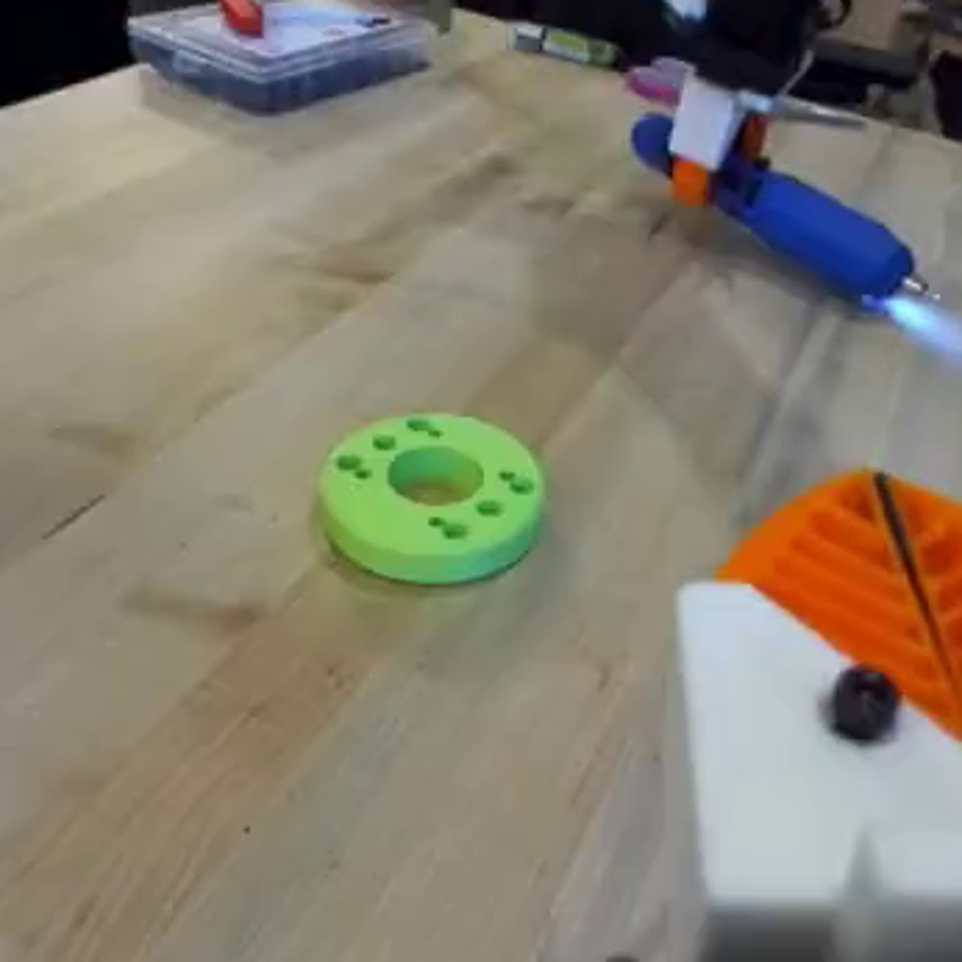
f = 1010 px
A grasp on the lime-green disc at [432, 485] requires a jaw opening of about 8 cm.
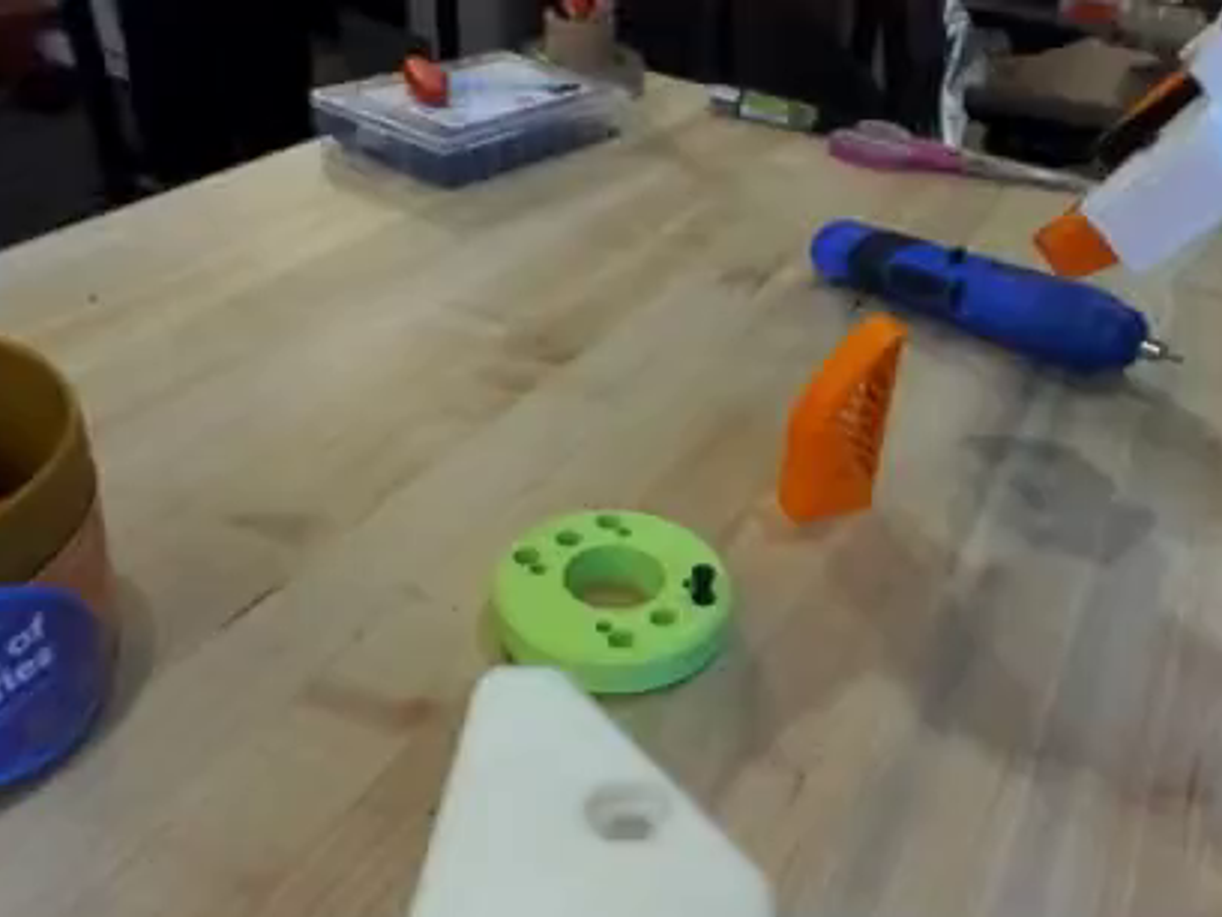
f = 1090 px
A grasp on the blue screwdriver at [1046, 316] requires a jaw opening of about 4 cm.
